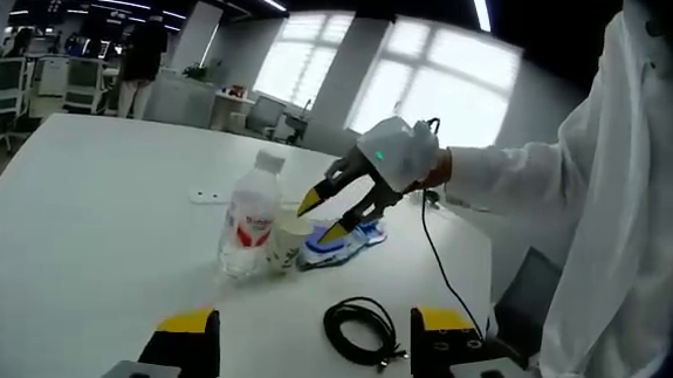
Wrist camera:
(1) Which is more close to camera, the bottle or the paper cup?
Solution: bottle
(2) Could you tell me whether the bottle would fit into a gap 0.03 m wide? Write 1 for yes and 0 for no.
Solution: 0
